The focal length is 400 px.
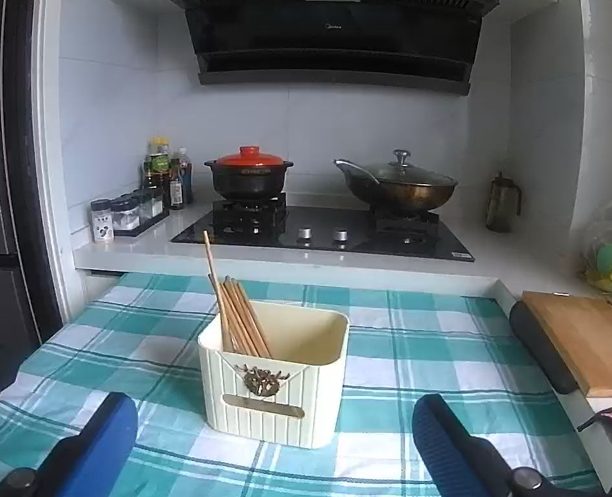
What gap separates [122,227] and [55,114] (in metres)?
0.372

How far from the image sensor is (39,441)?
37.8 centimetres

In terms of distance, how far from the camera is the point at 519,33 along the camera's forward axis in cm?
106.0

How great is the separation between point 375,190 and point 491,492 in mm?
948

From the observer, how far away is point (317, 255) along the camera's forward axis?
0.903 meters

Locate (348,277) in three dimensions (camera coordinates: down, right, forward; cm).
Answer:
(6.2, 9.2, 84.7)

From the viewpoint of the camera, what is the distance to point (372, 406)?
505mm

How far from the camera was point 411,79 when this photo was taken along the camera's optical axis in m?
1.163

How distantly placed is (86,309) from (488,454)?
0.813m

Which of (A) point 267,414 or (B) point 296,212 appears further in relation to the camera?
(B) point 296,212

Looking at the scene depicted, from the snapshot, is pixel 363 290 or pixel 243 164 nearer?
pixel 363 290

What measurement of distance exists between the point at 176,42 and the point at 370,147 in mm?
801

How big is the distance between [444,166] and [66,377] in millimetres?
1272

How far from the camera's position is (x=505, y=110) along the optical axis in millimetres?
1227

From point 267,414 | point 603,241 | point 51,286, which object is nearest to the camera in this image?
point 267,414

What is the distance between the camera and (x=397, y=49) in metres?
1.085

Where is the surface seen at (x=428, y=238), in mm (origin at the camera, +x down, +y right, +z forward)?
(-31, 332, 1038)

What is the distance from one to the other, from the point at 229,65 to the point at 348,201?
2.034 feet

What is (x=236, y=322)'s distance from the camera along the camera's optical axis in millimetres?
495

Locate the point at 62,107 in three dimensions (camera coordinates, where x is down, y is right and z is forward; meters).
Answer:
(-0.367, -0.588, 0.801)

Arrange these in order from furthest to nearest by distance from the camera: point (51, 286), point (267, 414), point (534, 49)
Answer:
1. point (534, 49)
2. point (51, 286)
3. point (267, 414)

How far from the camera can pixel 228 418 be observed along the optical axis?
1.428 ft

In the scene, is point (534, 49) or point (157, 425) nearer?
point (157, 425)
